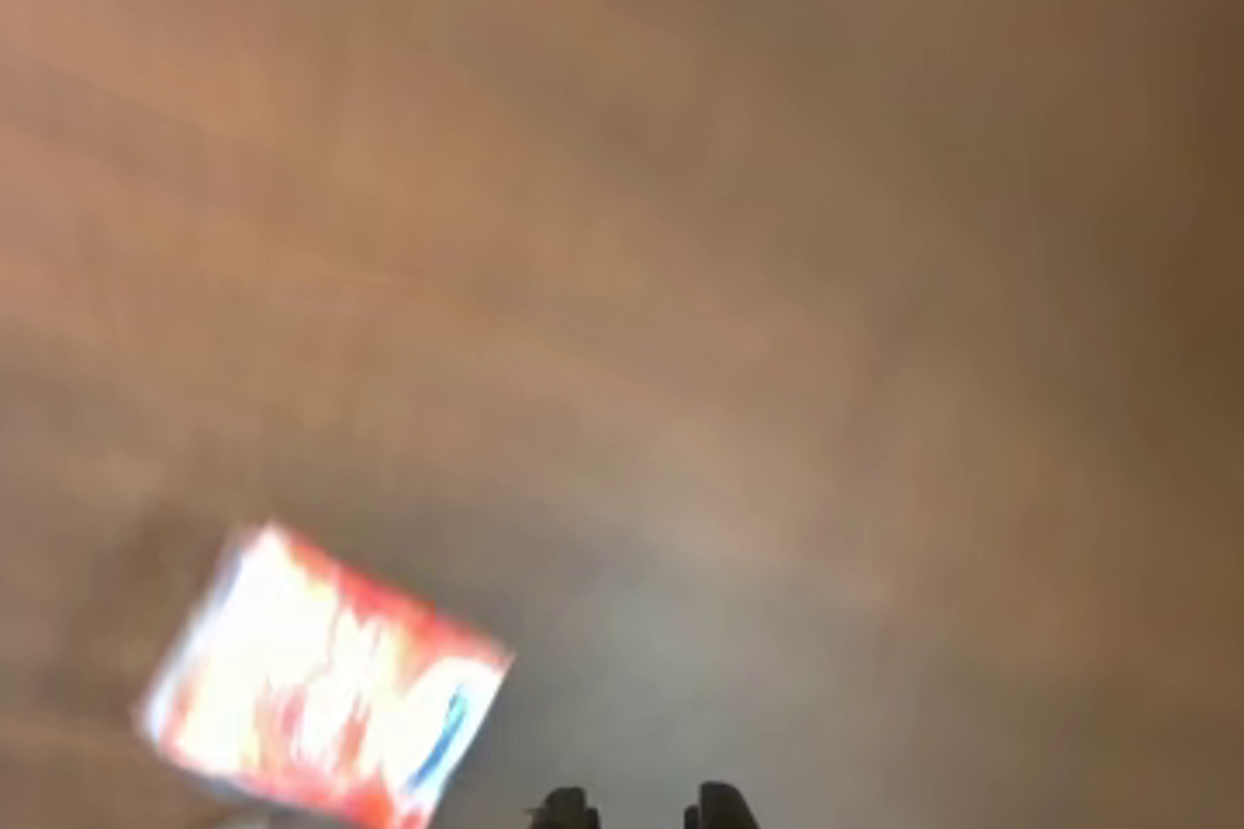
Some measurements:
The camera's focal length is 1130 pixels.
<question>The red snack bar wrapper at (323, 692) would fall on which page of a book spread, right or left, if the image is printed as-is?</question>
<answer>left</answer>
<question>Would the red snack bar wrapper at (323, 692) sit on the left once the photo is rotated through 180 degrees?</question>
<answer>no</answer>
